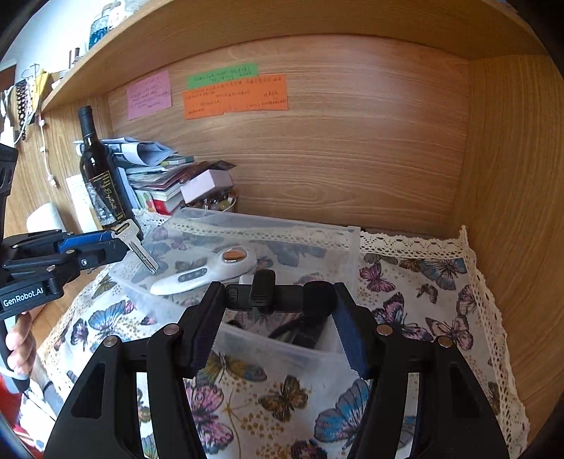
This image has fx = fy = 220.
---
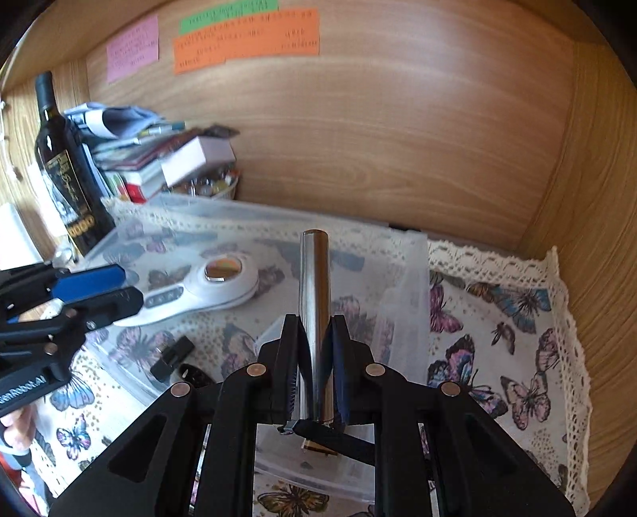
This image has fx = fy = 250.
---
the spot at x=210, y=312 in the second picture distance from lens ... 8 inches.
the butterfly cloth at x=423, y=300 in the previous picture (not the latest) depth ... 9 inches.
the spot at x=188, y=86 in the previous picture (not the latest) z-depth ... 13 inches.
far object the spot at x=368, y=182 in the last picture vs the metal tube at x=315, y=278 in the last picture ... The spot at x=368, y=182 in the last picture.
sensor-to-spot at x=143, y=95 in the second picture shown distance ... 10 inches.
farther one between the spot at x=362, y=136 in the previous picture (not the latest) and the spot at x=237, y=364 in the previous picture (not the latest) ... The spot at x=362, y=136 in the previous picture (not the latest).
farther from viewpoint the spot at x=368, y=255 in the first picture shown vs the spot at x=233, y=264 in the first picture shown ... The spot at x=368, y=255 in the first picture shown.
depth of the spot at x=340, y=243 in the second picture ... 10 inches.
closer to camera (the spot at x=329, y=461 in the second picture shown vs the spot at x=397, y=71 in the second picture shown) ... The spot at x=329, y=461 in the second picture shown.
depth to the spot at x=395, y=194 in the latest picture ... 12 inches.
